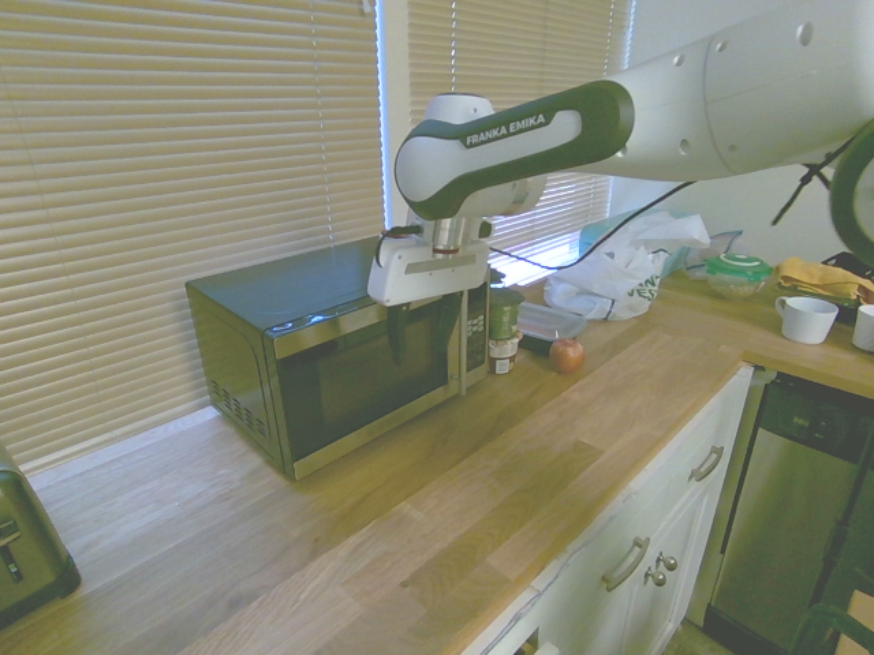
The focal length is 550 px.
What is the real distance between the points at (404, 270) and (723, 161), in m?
0.373
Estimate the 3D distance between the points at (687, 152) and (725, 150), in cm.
2.7
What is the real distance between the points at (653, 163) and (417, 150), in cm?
22.1
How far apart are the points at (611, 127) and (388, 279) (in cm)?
32.2
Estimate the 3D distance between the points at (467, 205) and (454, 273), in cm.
19.8
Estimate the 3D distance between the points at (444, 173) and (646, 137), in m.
0.185
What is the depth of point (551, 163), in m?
0.458
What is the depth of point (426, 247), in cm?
69.0
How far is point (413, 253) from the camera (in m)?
0.675
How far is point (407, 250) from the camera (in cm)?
66.7
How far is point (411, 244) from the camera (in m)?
0.672
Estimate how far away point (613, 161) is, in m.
0.443
